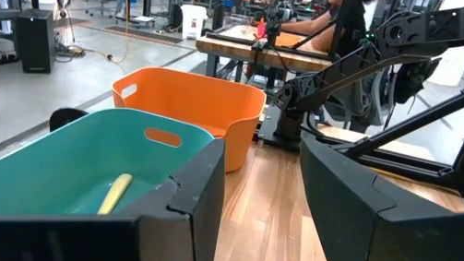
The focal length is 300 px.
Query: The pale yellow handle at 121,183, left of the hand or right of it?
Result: left
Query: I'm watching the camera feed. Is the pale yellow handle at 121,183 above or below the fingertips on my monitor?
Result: below
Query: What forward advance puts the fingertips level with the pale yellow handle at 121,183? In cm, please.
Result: 28.1
